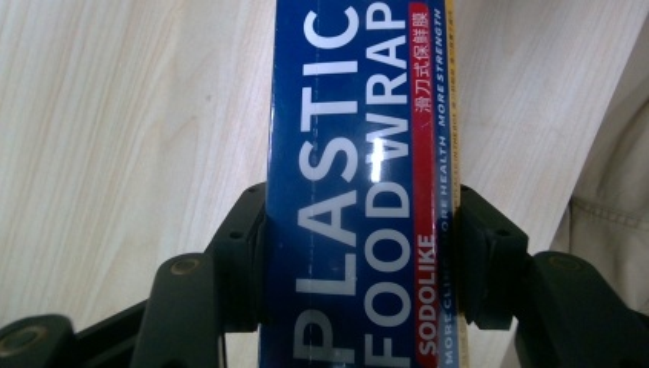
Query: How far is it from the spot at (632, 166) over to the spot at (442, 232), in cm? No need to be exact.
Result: 29 cm
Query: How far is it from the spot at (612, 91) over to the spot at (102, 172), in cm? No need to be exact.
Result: 32 cm
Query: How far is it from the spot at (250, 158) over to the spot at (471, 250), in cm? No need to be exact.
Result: 15 cm
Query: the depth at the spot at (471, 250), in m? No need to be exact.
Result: 0.07 m
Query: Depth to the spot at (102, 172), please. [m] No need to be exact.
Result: 0.20 m
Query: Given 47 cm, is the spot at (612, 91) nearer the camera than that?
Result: yep
